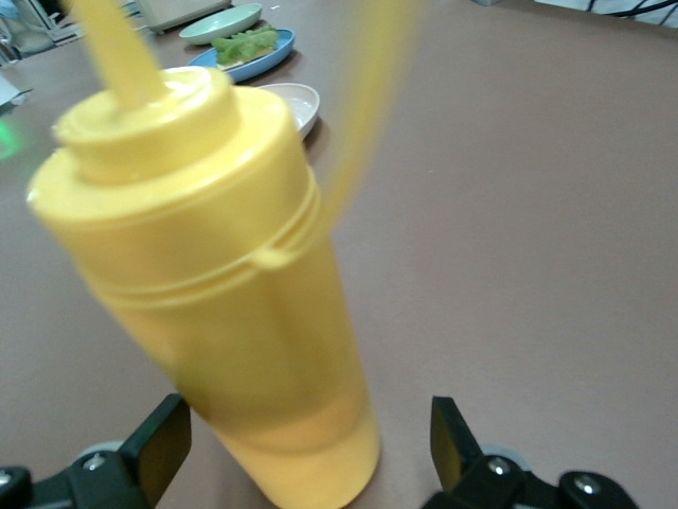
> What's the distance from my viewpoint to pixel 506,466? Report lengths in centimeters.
10.2 cm
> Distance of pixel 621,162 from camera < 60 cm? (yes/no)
yes
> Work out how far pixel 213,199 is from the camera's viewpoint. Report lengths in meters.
0.076 m
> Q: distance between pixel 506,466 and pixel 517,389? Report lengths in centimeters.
10.3 cm
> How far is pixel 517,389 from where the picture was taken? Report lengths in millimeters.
195 mm
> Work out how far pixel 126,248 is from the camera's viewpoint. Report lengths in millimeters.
77 mm
